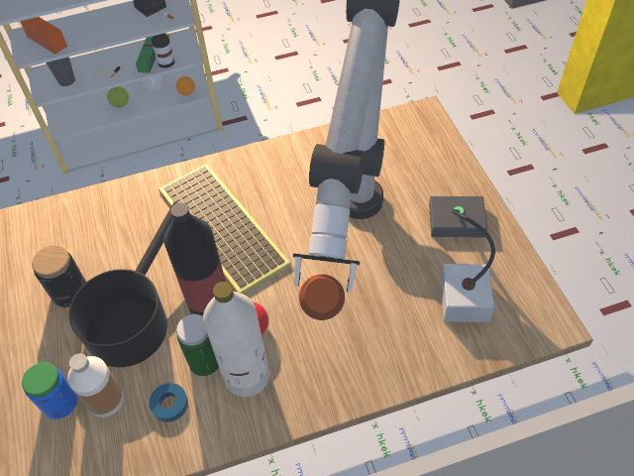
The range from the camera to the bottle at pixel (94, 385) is 3.9 ft.
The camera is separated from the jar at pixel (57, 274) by 4.3 ft.
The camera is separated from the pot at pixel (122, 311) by 4.6 ft.
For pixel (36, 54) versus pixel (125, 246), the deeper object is pixel (36, 54).
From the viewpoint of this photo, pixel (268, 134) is 8.8 ft away.
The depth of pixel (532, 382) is 6.7 ft.
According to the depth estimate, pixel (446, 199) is 4.9 ft from the camera.
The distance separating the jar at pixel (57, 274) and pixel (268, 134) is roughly 4.8 ft.
